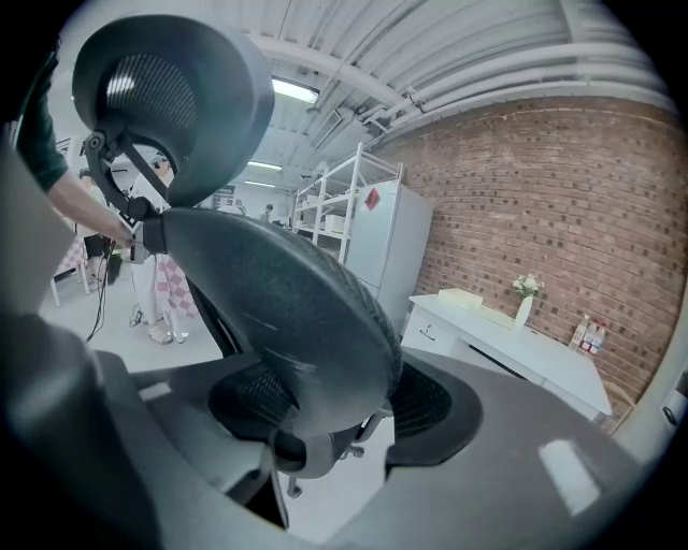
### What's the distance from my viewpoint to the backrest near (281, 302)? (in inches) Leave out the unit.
2.4

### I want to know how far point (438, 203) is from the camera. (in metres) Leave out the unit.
1.402

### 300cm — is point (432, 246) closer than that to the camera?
yep

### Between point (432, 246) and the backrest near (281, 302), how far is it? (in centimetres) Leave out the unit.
168.3

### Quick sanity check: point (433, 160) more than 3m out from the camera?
nope

